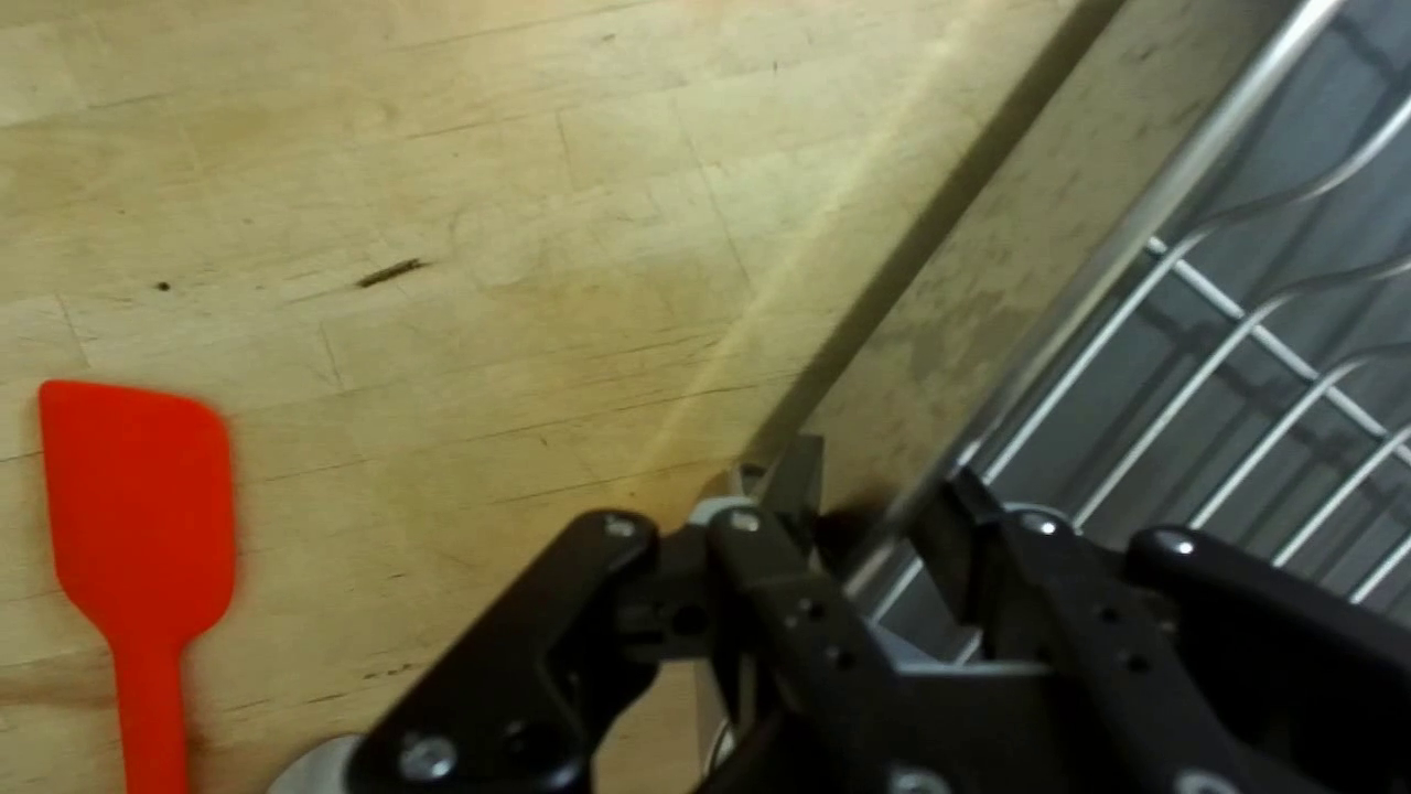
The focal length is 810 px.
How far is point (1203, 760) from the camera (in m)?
0.072
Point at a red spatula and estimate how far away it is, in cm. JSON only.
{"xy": [133, 554], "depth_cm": 26.0}
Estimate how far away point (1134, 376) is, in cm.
24.6
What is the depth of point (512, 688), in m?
0.090
